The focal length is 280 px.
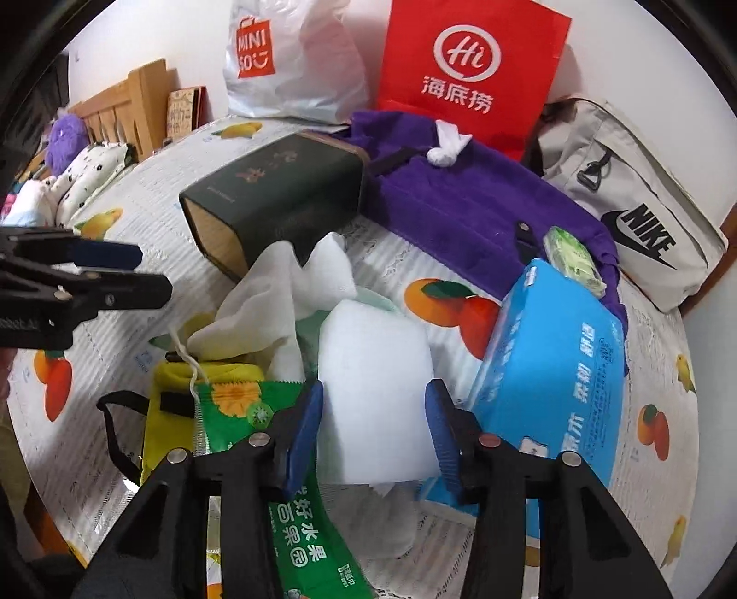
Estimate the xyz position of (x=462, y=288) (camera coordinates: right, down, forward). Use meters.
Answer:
(0.067, -0.019, 0.209)

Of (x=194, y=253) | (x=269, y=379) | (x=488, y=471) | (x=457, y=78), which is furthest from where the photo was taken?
(x=457, y=78)

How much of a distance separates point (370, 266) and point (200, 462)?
17.1cm

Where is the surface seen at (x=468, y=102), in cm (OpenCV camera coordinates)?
(12.4, -27.9, 28.3)

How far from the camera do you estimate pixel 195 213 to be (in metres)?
0.147

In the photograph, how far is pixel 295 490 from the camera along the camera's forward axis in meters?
0.064

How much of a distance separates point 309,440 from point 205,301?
0.449 ft

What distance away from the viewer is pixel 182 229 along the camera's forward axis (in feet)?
0.674

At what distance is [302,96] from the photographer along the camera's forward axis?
0.986ft

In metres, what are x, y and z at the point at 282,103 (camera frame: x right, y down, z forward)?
(-0.132, -0.301, 0.308)

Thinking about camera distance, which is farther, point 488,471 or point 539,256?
point 539,256

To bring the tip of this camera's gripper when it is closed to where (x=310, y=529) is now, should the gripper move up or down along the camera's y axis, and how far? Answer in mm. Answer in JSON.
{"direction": "down", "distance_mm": 59}

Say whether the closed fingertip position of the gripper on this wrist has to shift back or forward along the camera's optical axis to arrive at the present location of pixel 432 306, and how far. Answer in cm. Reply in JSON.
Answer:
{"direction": "forward", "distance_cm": 6.7}

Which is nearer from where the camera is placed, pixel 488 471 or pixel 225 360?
pixel 488 471

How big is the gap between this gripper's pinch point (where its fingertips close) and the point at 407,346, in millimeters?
26

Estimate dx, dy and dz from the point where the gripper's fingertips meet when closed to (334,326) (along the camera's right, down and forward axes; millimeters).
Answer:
(-20, -30, 3)

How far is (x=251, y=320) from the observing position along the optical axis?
0.126 metres

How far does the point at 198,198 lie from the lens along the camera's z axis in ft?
0.457

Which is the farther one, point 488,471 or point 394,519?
point 394,519

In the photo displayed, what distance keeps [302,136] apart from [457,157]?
0.214m

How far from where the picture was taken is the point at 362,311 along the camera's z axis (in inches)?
5.41

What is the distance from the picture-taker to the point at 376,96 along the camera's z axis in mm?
351

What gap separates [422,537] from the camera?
0.112 meters

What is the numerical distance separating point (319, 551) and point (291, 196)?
186 millimetres

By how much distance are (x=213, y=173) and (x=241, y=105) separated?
0.340 m

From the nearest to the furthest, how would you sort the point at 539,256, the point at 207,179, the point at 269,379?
1. the point at 269,379
2. the point at 207,179
3. the point at 539,256

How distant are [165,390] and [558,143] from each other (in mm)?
475
